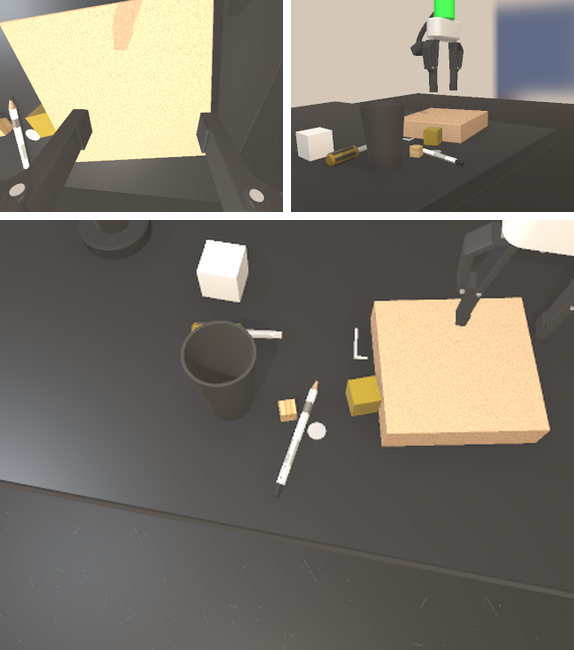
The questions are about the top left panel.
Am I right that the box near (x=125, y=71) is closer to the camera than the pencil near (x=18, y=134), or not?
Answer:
Yes
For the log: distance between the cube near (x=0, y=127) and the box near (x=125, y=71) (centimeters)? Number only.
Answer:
19.7
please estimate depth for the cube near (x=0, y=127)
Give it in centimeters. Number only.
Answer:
24.5
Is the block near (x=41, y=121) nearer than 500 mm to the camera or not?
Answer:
Yes
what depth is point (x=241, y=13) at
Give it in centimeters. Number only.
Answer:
15.5
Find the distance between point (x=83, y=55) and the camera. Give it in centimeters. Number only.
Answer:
15.5
